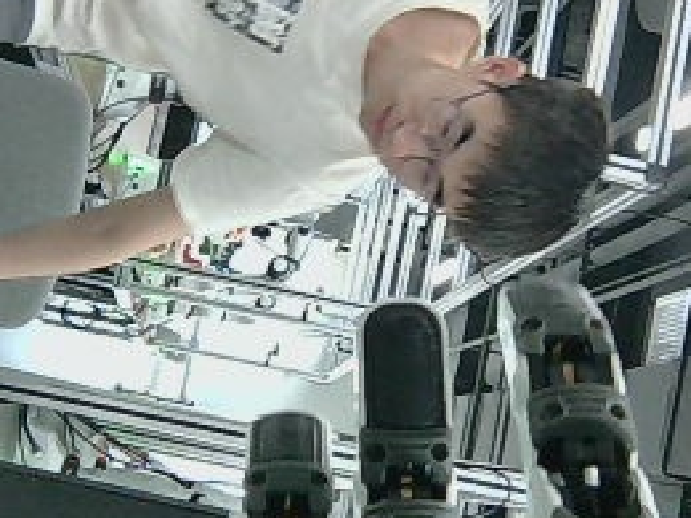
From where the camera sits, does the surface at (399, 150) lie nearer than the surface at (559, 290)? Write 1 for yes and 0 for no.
0
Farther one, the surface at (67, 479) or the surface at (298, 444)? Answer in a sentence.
The surface at (67, 479) is farther.
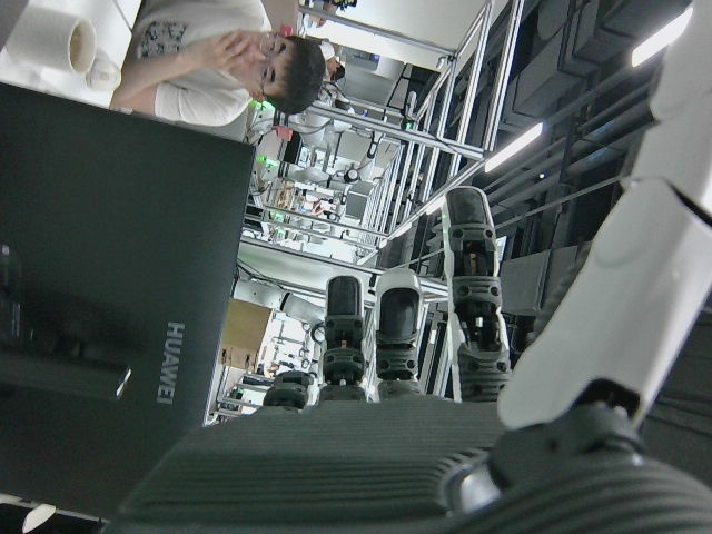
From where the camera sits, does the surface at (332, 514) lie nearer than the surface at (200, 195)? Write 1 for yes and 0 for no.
1
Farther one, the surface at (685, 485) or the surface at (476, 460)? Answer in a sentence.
The surface at (476, 460) is farther.
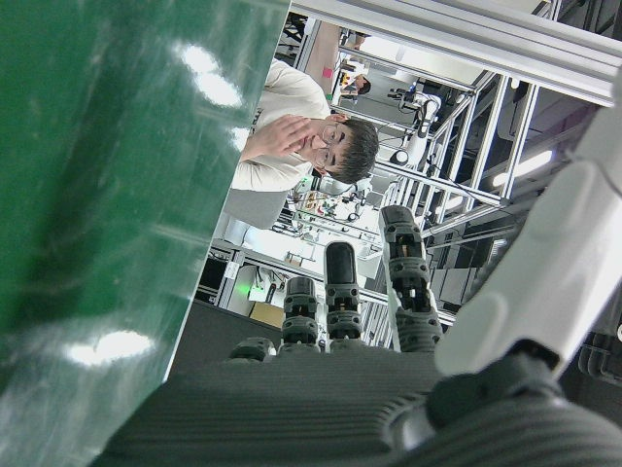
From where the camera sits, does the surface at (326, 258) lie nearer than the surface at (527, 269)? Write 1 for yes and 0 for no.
0
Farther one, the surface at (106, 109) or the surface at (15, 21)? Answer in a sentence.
The surface at (106, 109) is farther.
